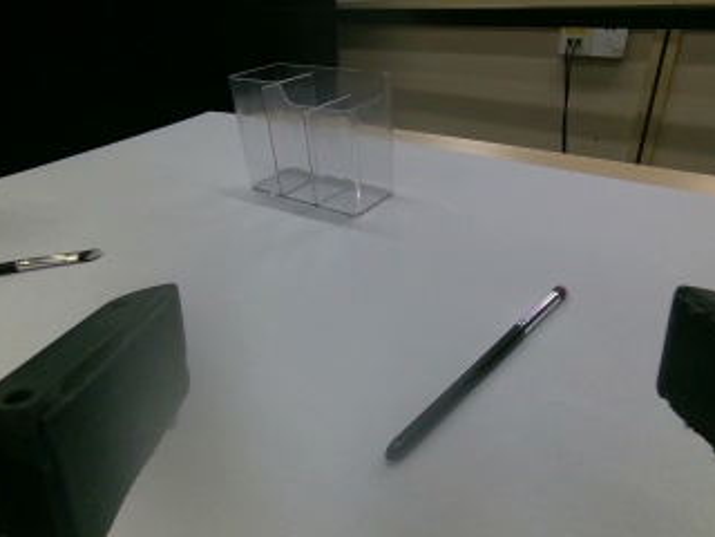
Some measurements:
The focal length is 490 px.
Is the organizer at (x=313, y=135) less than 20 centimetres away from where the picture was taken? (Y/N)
N

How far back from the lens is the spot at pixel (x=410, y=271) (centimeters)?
31.5 centimetres

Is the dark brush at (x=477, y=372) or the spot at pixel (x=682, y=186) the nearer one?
The dark brush at (x=477, y=372)

